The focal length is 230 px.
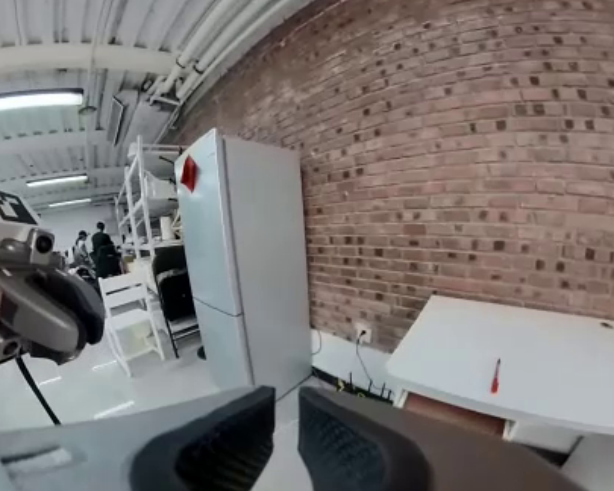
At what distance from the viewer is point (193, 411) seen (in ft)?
0.22

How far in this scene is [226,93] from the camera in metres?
1.91

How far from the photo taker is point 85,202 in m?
3.99

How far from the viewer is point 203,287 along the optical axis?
1.19 metres

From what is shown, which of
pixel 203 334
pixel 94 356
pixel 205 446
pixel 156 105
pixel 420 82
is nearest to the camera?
pixel 205 446

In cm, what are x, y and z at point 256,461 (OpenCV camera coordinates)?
(-2.1, 9.9, 7.6)

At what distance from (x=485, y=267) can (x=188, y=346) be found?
7.806 ft

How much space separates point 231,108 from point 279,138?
792 millimetres

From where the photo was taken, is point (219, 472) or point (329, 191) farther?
point (329, 191)

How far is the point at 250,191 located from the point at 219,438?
1101 mm

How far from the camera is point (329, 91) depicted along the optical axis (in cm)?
122.9

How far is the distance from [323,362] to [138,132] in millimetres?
3860

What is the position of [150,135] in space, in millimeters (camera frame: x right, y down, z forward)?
(-2364, -1796, 2943)

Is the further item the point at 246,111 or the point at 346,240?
the point at 246,111

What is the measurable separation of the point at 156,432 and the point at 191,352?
2244mm

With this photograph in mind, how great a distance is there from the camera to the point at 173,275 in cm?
184.8

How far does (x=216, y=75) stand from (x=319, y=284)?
2.29 m

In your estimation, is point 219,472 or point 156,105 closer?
point 219,472

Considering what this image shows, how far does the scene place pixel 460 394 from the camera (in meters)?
0.38

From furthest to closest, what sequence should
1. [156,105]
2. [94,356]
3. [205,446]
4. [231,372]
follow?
[156,105] > [94,356] > [231,372] > [205,446]

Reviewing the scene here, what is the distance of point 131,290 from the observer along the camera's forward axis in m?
1.47

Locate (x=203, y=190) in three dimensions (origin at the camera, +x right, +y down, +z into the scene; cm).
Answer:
(-49.5, -28.0, 103.5)

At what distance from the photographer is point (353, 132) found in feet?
3.86
